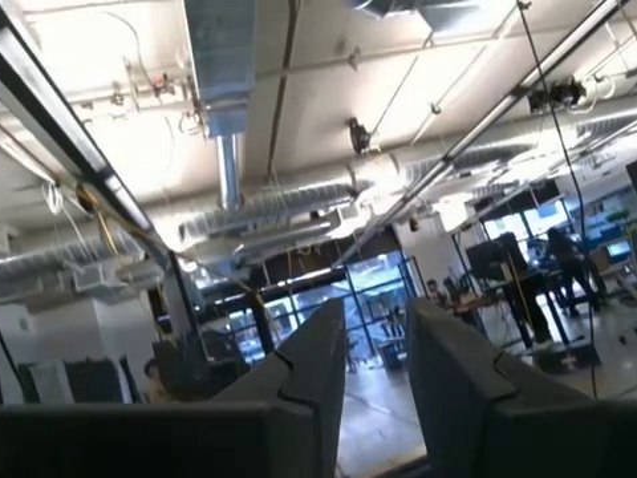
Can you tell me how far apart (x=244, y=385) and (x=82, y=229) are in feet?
14.459

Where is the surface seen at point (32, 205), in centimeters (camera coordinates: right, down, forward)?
(-232.9, -27.7, 359.6)

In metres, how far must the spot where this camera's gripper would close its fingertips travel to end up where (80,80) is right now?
3.002

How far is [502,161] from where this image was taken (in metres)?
5.205

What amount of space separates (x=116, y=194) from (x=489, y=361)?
2.618m

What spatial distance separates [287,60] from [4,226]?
277.8cm

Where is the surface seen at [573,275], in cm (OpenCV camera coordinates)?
(282.4, 40.2, 460.8)

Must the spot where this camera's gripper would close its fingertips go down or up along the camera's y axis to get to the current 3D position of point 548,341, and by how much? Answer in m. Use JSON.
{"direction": "down", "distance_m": 1.096}

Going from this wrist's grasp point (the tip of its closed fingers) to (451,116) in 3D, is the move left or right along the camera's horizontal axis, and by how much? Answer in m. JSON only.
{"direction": "right", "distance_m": 1.386}

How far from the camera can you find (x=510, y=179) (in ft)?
18.034

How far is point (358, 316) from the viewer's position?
213.09 inches

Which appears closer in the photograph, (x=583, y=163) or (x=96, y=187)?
(x=96, y=187)

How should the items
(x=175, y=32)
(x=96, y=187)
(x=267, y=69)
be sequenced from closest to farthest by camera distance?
(x=96, y=187)
(x=175, y=32)
(x=267, y=69)

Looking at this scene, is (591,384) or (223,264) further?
(223,264)

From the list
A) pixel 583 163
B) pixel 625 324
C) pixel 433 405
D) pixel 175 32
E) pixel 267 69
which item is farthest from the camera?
pixel 583 163

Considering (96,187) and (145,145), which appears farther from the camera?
(145,145)

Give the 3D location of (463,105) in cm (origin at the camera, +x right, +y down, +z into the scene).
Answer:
(148.0, -135.5, 431.0)

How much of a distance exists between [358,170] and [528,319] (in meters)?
2.470

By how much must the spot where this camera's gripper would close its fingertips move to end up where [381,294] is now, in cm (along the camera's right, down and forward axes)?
(79.3, 68.1, 535.2)

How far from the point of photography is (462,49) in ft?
11.147

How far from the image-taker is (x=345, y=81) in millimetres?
3341

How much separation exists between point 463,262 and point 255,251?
8.612ft

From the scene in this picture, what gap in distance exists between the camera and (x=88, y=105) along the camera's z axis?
2706 mm

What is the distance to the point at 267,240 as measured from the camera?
5.303 m

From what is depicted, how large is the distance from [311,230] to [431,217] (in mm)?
1636

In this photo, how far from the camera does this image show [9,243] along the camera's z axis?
3780 mm

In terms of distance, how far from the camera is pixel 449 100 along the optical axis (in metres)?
4.110
